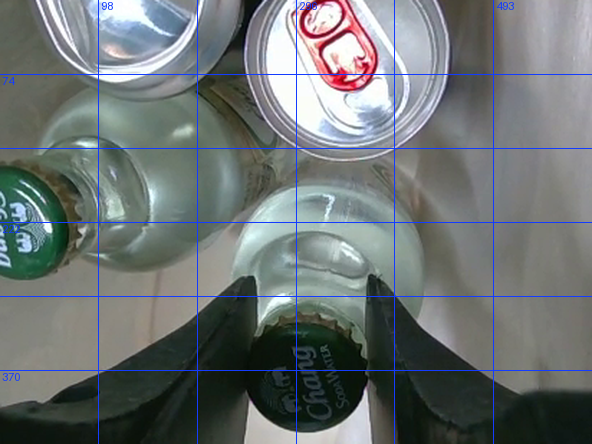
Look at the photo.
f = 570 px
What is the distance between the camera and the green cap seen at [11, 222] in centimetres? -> Roughly 12.9 cm.
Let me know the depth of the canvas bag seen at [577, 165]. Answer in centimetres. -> Roughly 8.2 cm from the viewpoint.
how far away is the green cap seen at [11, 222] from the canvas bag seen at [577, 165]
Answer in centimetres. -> It comes to 11.6 cm.
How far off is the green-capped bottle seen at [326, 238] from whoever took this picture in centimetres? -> Looks like 16.1 cm.
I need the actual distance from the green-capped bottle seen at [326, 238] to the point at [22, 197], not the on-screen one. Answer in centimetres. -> Straight line: 7.7 cm.
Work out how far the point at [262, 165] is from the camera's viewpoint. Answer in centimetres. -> The camera is 21.9 cm from the point at [262, 165].
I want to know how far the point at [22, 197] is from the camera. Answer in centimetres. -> Roughly 12.7 cm from the viewpoint.
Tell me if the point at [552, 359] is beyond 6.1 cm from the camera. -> yes
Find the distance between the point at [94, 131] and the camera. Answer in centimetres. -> I'd say 16.0 cm.
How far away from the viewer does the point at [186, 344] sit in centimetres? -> Somewhere near 9.8 cm.
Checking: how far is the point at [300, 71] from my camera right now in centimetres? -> It's 14.4 cm away.
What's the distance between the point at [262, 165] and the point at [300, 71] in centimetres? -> Somewhere around 7.8 cm.
